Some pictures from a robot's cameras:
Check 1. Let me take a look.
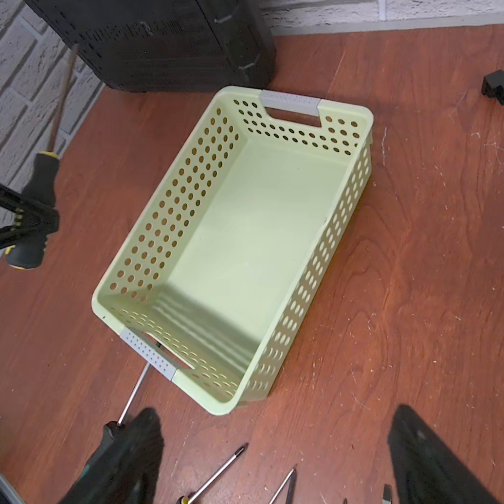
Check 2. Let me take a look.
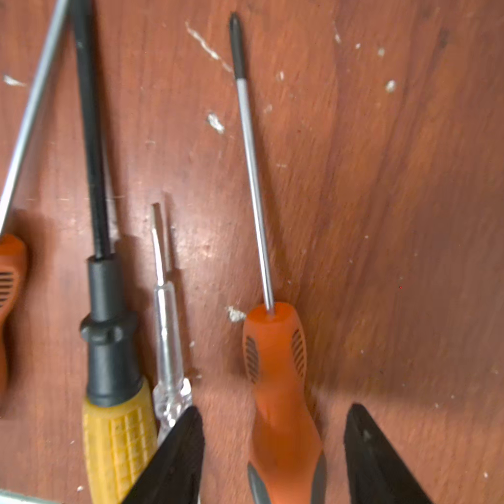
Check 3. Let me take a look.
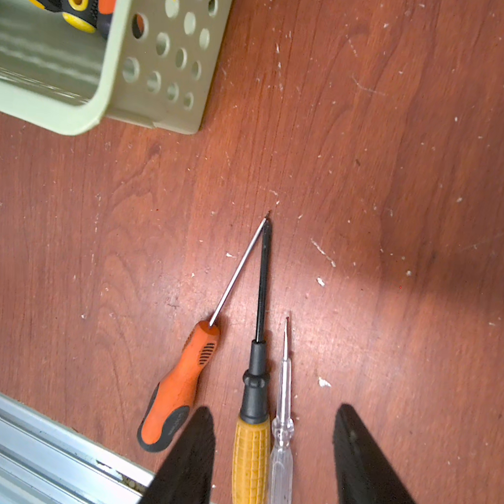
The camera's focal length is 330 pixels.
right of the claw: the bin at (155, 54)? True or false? false
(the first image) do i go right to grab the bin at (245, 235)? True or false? false
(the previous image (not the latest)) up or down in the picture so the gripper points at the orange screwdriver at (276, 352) up
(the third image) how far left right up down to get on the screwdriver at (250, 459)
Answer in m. left by 0.013 m; down by 0.103 m
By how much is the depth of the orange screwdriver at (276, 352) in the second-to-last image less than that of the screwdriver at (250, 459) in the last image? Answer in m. 0.092 m
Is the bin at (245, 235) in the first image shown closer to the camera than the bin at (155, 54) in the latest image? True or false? false
